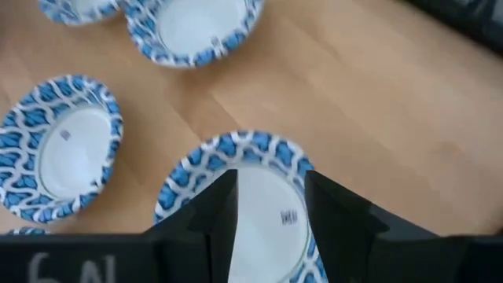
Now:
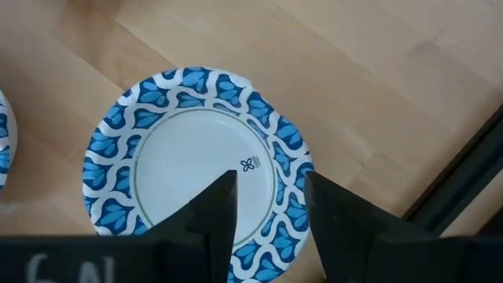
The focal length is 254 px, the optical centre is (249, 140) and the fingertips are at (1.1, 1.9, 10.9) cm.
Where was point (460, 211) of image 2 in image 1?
out of view
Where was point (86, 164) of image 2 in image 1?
[164, 188]
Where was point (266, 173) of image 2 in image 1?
[301, 227]
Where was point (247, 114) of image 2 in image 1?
[294, 173]
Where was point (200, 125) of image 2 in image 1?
[255, 177]
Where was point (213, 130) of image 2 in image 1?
[264, 182]
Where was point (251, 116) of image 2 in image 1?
[297, 176]
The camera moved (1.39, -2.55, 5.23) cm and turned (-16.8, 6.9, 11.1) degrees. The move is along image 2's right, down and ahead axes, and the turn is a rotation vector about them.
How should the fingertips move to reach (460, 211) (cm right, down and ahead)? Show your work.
In image 1: out of view, so can't triangulate
Estimated depth ≈ 19.7 cm
Right of the camera ≈ 16.5 cm
Down from the camera ≈ 5.6 cm
Offset = (right, down, depth) − fingertips = (16.5, 5.6, 19.7) − (1.1, 1.9, 10.9) = (15.4, 3.7, 8.8) cm
Would closing now pinch that exact spot? no
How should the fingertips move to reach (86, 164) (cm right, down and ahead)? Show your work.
In image 1: (164, 188)
Lens distortion: small
With the camera's turn undone = (164, 188) rotated by (16.8, -6.9, -11.1) degrees = (135, 133)
Parallax in x = 135 − 86 = 49 px
Pixels from centre = 135 − 249 = -114 px
Depth = (focal length × move right − pixels from centre × move ahead) / parallax = (254 × 1.39 − (-114) × 5.23) / 49 = (353.06 − (-596.22)) / 49 = 949.28 / 49 = 19.4 cm
Right of the camera ≈ -12.6 cm
Down from the camera ≈ 1.9 cm
Offset = (right, down, depth) − fingertips = (-12.6, 1.9, 19.4) − (1.1, 1.9, 10.9) = (-13.7, 0.0, 8.5) cm
Would closing now pinch that exact spot? no
